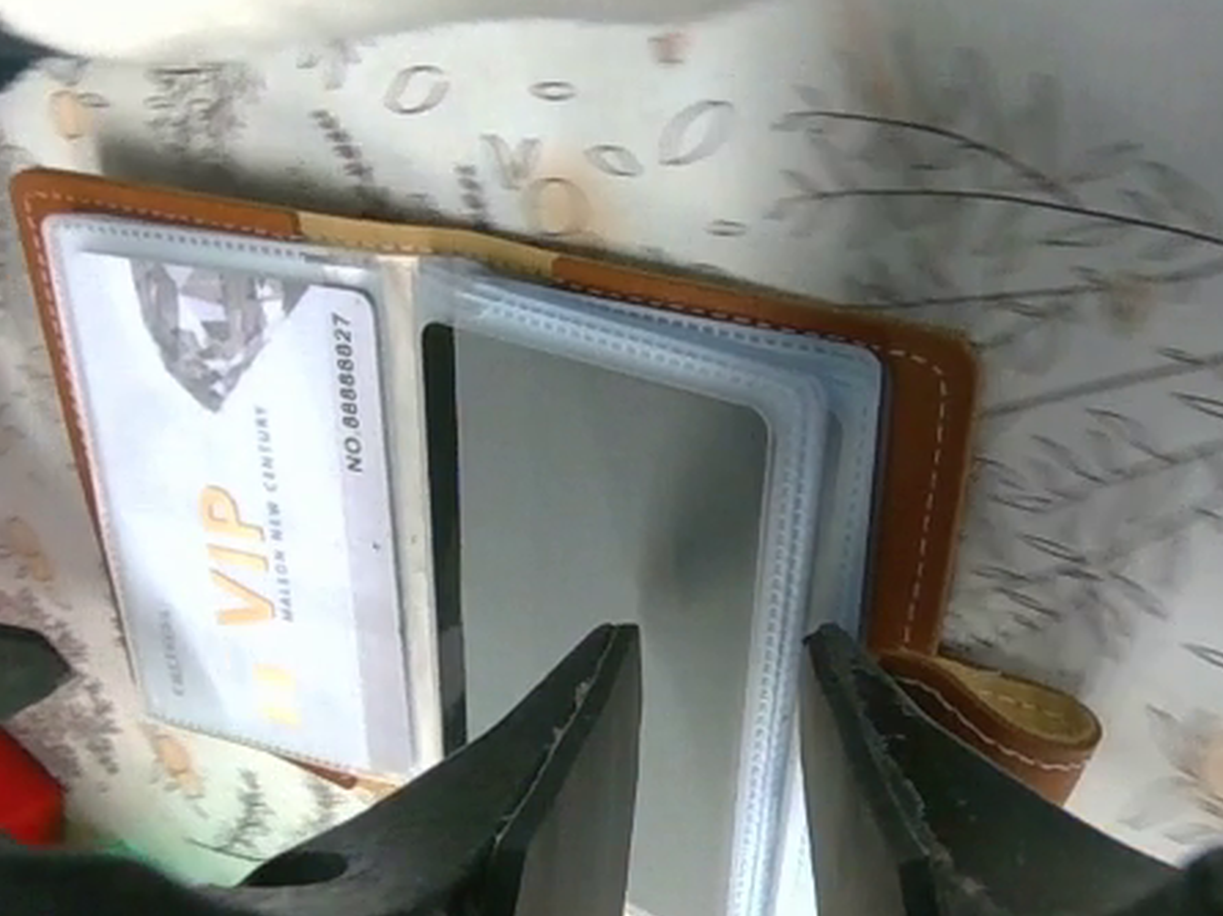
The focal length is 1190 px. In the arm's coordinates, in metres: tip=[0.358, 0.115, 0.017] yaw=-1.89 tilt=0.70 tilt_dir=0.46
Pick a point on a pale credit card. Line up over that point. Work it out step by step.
Pale credit card: at (223, 357)
Spot straight below the gripper: (742, 632)
Error right in the image ≈ -0.083 m
Error up in the image ≈ 0.028 m
Image right, in the arm's axes = (cos(yaw), sin(yaw)) = (cos(-1.89), sin(-1.89)) = (-0.314, -0.949)
Image up, in the arm's axes = (-sin(yaw), cos(yaw)) = (0.949, -0.314)
Move = error right · image right + error up · image up = -0.083 · (-0.314, -0.949) + 0.028 · (0.949, -0.314) = (0.053, 0.070) m
Target = tip + move = (0.358, 0.115) + (0.053, 0.070) = (0.411, 0.185) m
Length of the move = √(0.053² + 0.070²) = 0.088 m
Lined up to begin with (within 0.02 m)? 0.088 ≥ 0.02, so no
